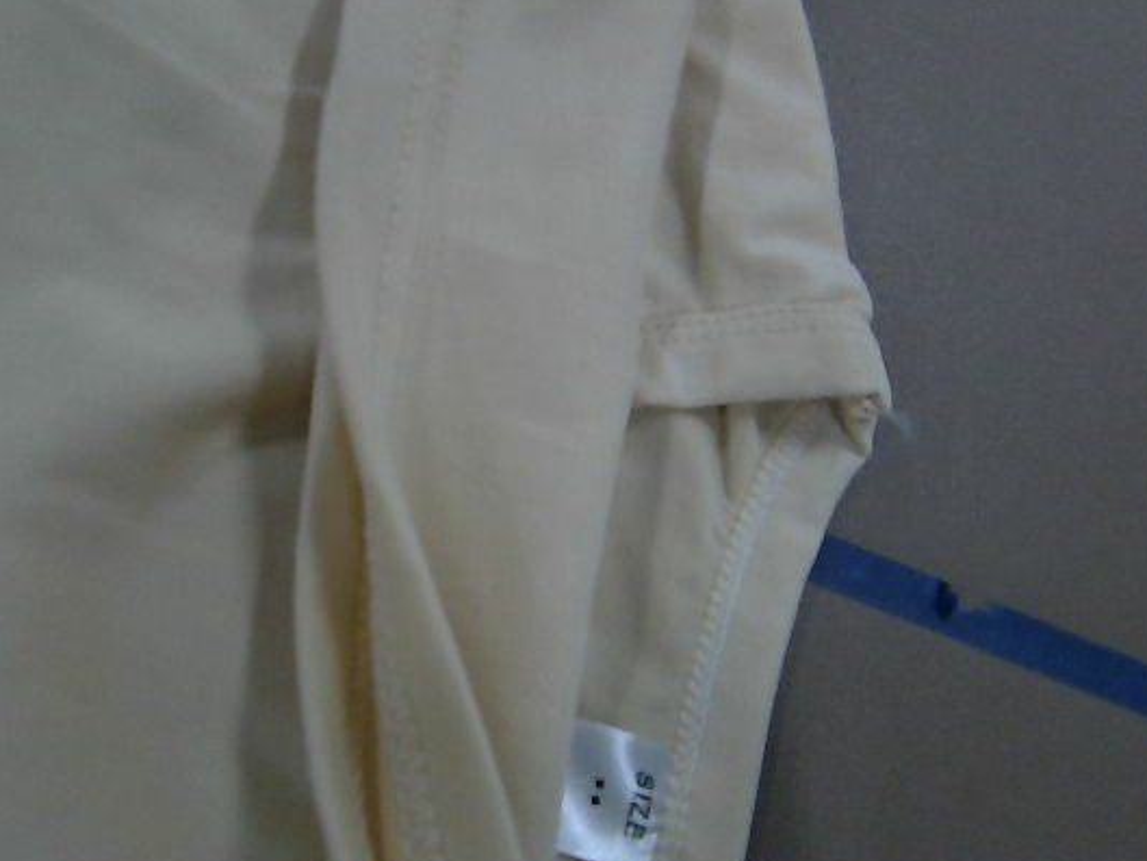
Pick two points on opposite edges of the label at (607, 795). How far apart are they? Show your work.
Physical size ≈ 1.6 cm
Edge pixels: (564, 787), (661, 807)
Apparent size = √((661 − 564)² + (807 − 787)²) = 99 px
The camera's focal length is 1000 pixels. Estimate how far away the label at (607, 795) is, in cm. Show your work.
Depth = focal length × physical size ÷ apparent size = 1000 × 1.6 ÷ 99 = 16.2 cm
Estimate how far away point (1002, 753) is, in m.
0.183
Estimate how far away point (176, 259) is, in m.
0.163
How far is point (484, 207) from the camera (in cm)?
17.6
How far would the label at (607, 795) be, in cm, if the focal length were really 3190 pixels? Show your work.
Depth = focal length × physical size ÷ apparent size = 3190 × 1.6 ÷ 99 = 51.6 cm
